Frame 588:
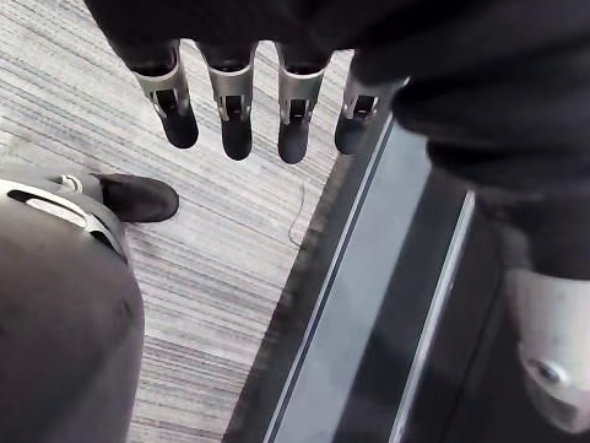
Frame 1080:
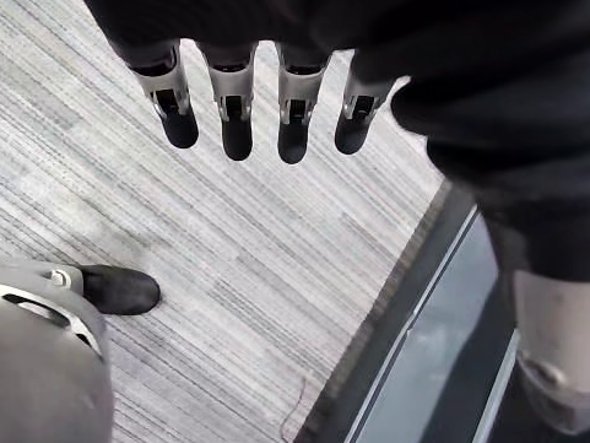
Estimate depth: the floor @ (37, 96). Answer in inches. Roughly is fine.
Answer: 21 inches
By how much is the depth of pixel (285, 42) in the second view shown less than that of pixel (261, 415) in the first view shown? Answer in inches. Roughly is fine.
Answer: 18 inches
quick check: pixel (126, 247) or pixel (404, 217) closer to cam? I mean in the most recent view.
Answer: pixel (126, 247)
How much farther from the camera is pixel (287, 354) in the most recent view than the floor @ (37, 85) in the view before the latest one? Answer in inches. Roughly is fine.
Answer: 4 inches
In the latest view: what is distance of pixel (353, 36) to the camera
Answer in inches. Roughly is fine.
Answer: 3 inches
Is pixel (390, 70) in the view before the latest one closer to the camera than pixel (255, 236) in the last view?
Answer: yes
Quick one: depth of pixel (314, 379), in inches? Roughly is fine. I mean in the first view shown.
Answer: 20 inches
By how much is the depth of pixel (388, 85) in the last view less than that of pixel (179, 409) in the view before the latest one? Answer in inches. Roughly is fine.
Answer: 18 inches
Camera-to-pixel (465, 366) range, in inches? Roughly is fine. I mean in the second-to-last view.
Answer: 25 inches
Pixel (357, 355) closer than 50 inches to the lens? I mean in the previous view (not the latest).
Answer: yes
